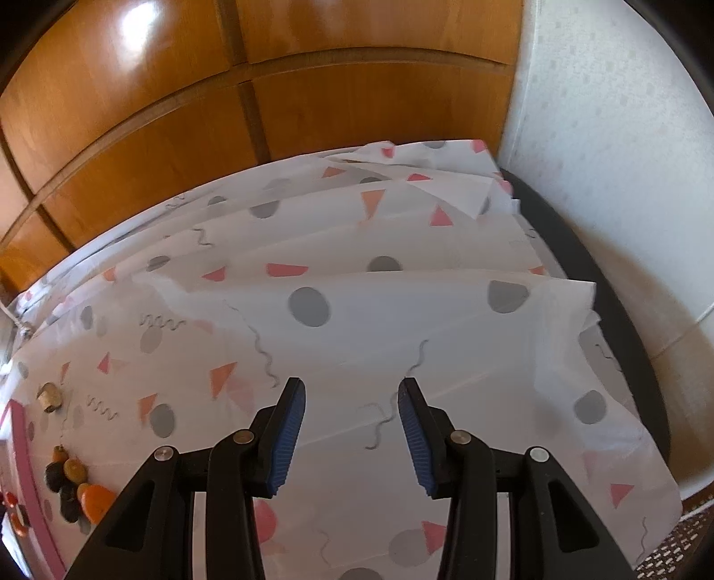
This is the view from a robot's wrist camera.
From the lens, the spot at (434, 321) is about 17.8 cm away.
The spot at (232, 311) has a depth from the camera of 21.1 cm.
The camera's distance to the spot at (413, 354) comes out to 18.8 cm.
Given the spot at (243, 155) and the spot at (360, 375), the farther one from the lens is the spot at (243, 155).
